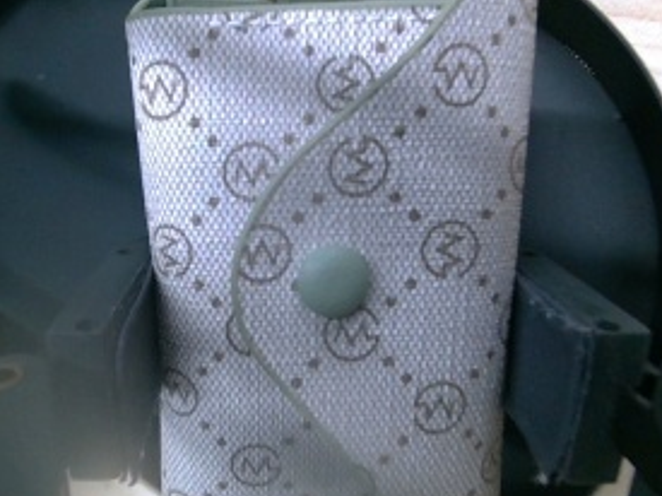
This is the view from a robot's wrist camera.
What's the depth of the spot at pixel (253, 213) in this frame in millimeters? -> 74 mm.
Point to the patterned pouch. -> (343, 251)
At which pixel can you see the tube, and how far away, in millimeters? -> I don't see the tube anywhere in the frame.
